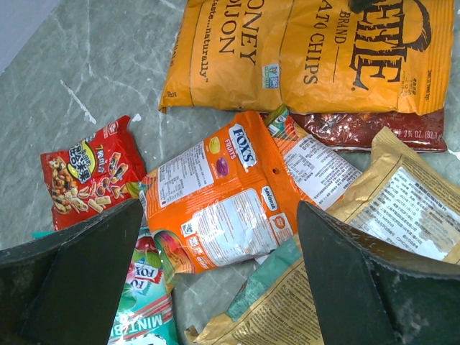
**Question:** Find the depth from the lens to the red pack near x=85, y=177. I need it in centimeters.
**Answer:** 32.9 cm.

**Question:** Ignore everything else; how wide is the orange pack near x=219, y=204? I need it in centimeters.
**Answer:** 14.0 cm.

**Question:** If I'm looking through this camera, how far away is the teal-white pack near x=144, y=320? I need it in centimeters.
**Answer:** 26.8 cm.

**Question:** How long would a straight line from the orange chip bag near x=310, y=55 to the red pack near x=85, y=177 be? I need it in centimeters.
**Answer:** 28.1 cm.

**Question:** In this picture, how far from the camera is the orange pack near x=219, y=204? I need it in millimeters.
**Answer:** 248 mm.

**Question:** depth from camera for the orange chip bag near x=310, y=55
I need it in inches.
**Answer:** 10.5 in.

